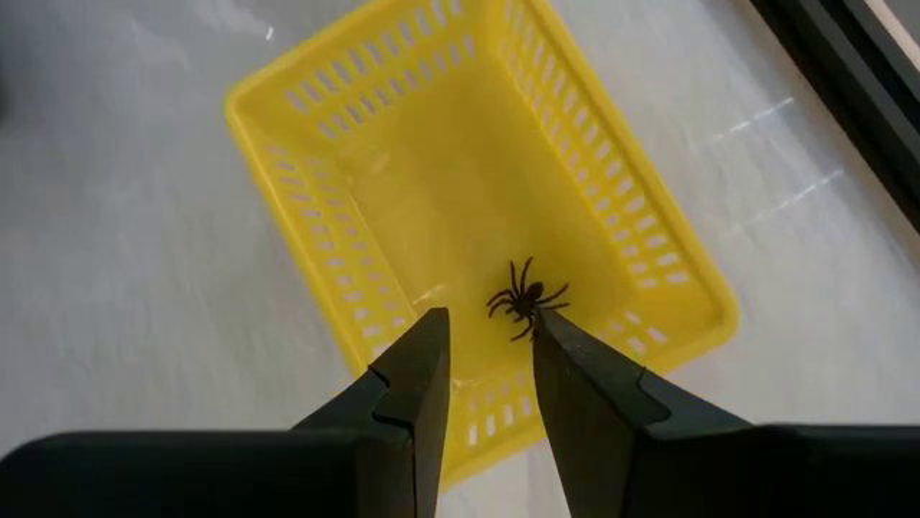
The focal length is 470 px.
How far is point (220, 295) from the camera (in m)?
0.22
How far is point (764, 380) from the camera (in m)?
0.19
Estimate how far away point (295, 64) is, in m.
0.16
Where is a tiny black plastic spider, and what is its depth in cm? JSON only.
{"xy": [522, 297], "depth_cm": 19.7}
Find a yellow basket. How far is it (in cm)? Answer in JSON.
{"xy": [442, 151], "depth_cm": 20.7}
